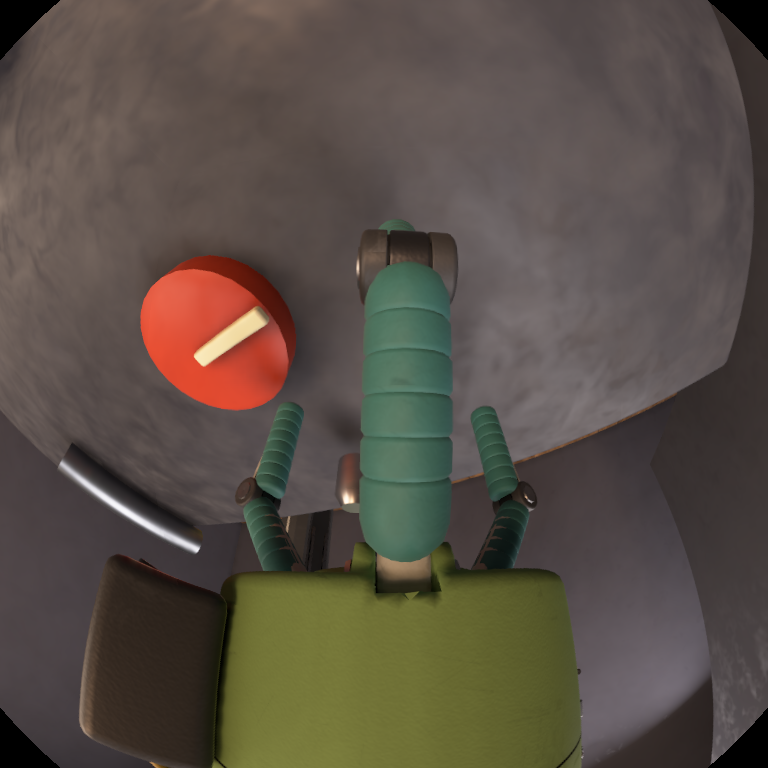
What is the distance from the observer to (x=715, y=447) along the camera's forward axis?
34.4cm

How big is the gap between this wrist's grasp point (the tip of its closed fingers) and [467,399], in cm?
7.9

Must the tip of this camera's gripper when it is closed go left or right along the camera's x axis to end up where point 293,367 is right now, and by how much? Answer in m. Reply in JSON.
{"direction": "left", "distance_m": 0.056}

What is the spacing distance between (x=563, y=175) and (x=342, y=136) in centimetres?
9.6

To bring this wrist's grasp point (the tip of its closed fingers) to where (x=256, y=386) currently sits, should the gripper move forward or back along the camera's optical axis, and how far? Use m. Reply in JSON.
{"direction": "forward", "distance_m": 0.021}

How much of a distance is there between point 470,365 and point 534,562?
153.8 cm

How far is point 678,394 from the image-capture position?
47.2 centimetres

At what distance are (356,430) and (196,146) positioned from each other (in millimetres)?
196

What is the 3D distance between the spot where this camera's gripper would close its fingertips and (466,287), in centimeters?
5.5

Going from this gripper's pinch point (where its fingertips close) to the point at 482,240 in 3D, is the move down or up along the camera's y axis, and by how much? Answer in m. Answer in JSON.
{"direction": "up", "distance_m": 0.058}

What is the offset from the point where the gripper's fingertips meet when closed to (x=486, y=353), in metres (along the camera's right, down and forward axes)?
(0.055, -0.011, 0.033)

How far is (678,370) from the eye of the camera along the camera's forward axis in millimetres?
168

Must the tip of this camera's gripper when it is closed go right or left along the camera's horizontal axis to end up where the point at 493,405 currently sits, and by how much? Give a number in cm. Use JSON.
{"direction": "right", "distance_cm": 7.0}

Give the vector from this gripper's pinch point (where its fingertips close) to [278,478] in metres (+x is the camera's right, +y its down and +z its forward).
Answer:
(-0.046, 0.045, -0.016)

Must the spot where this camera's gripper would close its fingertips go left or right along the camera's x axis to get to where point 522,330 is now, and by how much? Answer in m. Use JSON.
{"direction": "right", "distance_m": 0.073}

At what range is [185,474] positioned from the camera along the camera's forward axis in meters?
0.27

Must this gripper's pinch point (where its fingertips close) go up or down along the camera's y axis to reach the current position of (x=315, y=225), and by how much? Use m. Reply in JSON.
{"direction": "up", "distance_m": 0.062}

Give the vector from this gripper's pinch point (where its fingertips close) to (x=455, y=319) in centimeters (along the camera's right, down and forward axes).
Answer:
(3.4, -2.6, 1.9)

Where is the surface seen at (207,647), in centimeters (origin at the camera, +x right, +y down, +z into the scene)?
(-2.6, 3.9, 2.7)

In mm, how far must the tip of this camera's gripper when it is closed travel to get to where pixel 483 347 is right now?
62
